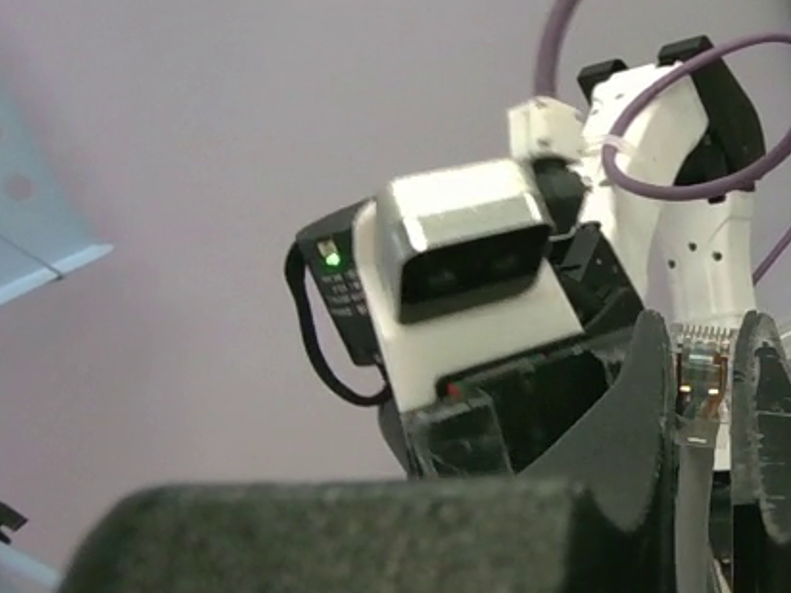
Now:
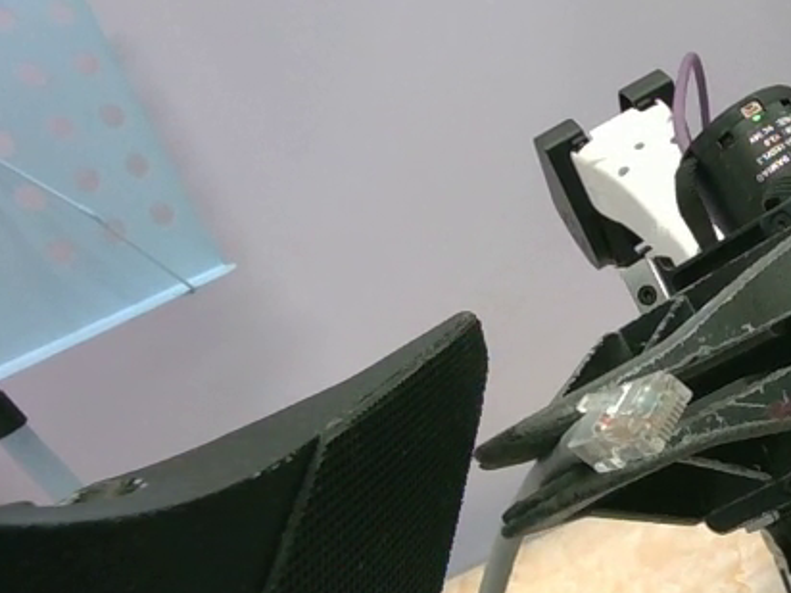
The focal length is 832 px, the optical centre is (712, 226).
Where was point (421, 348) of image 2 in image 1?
moved
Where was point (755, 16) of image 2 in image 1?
out of view
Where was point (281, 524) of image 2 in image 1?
on the gripper
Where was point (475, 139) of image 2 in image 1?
[391, 108]
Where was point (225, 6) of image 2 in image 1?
out of view
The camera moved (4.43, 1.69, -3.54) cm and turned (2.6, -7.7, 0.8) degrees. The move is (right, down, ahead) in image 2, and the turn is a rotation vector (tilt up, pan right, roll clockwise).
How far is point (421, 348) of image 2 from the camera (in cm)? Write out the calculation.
Same point in image 1: it moved, so can't triangulate
Depth ≈ 12.4 cm
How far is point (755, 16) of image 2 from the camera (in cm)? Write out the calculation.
Same point in image 1: out of view, so can't triangulate
Depth ≈ 80.9 cm
